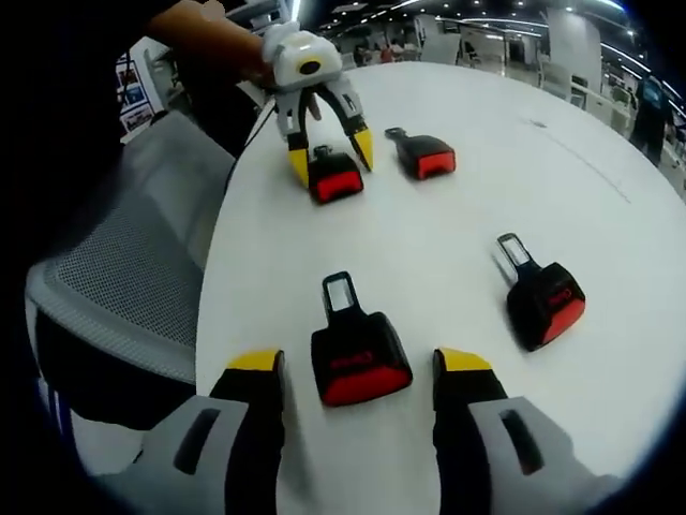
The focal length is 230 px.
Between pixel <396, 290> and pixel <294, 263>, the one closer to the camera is pixel <396, 290>.
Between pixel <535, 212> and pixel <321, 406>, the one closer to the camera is pixel <321, 406>.
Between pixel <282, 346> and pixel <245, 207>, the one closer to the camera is pixel <282, 346>.
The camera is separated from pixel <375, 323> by 11.7 cm.
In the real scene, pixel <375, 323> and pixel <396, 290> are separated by 4.8 cm, point to point.
